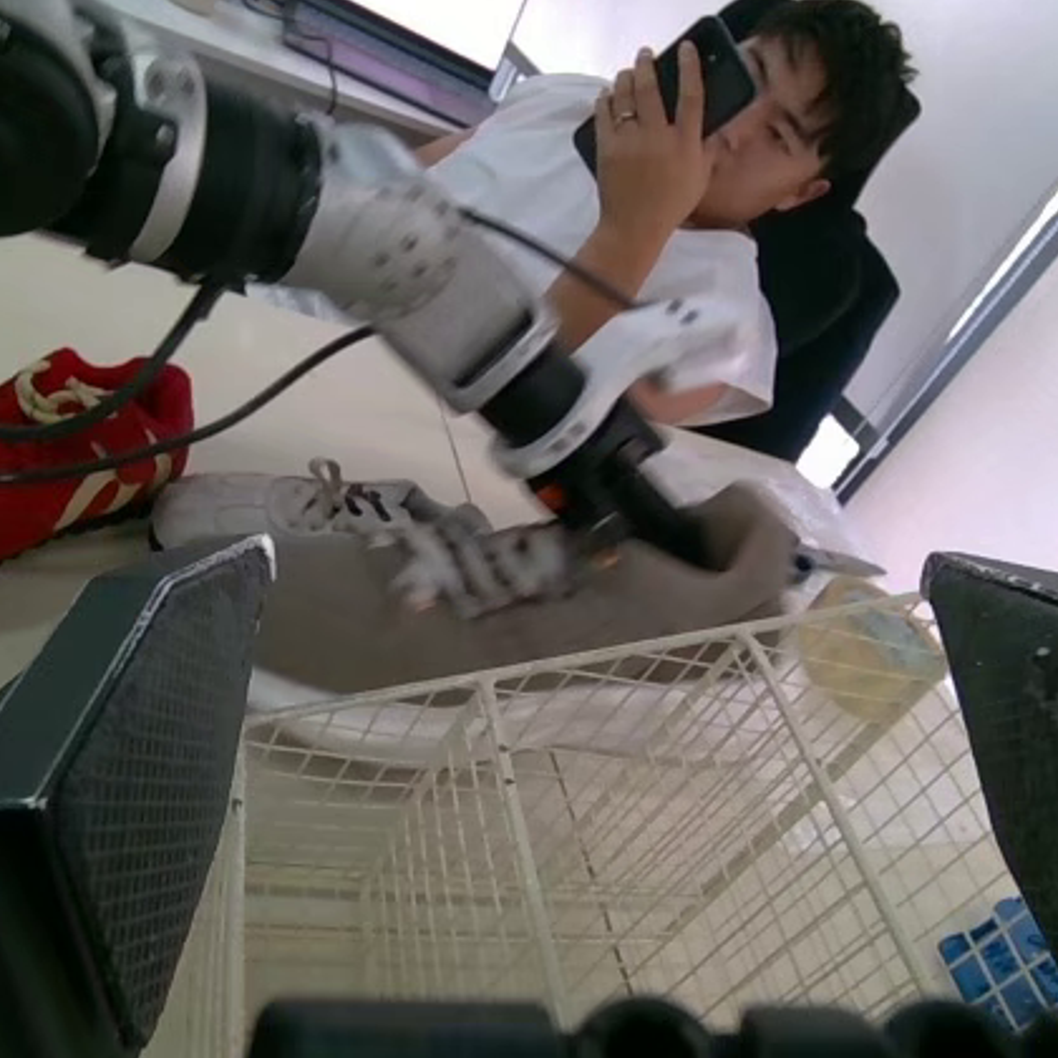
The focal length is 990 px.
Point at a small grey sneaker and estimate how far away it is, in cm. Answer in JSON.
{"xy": [225, 502], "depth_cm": 44.7}
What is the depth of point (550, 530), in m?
0.415
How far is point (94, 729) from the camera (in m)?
0.064
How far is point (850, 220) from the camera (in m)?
1.086
